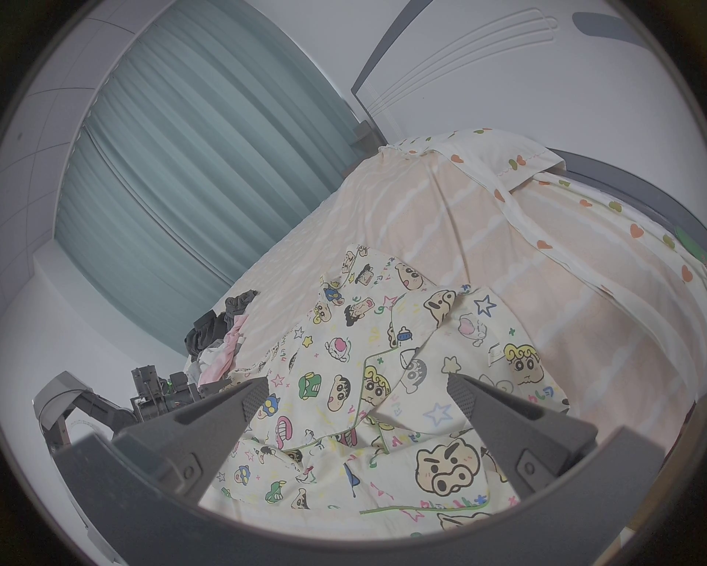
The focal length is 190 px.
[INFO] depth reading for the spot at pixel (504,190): 8.9 inches
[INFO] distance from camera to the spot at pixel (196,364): 19.4 inches
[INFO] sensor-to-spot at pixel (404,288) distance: 10.2 inches
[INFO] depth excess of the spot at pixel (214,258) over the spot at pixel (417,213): 45.7 inches
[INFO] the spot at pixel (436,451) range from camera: 4.0 inches
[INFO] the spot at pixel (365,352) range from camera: 10.2 inches
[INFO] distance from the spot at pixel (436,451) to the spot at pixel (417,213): 12.1 inches
